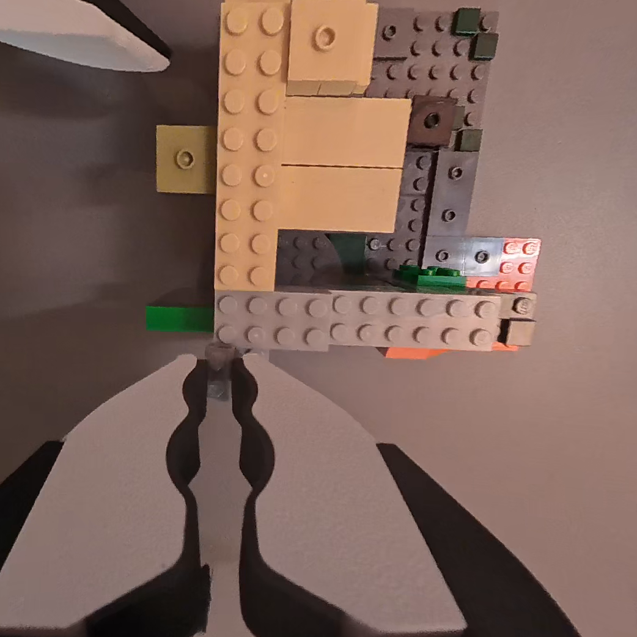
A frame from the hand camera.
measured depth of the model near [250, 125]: 129 millimetres.
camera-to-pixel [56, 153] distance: 209 millimetres.
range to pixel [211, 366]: 139 millimetres.
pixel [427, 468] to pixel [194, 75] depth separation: 39 millimetres.
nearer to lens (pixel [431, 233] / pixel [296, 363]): Pixel [431, 233].
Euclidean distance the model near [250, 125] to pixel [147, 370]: 138 millimetres.
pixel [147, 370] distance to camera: 227 millimetres.
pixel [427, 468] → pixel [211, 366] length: 153 millimetres.
